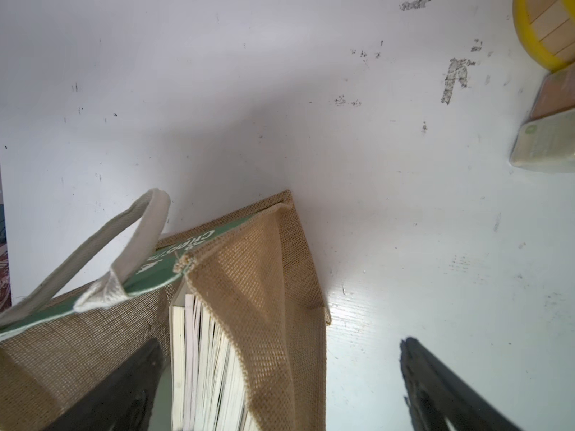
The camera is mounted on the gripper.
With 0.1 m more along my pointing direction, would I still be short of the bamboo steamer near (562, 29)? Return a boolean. True
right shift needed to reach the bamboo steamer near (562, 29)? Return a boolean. True
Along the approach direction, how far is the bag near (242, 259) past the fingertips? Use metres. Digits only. 0.062
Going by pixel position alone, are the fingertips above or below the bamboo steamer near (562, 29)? Below
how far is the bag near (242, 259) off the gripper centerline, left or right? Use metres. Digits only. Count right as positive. -0.026
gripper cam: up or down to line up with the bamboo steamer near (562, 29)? up
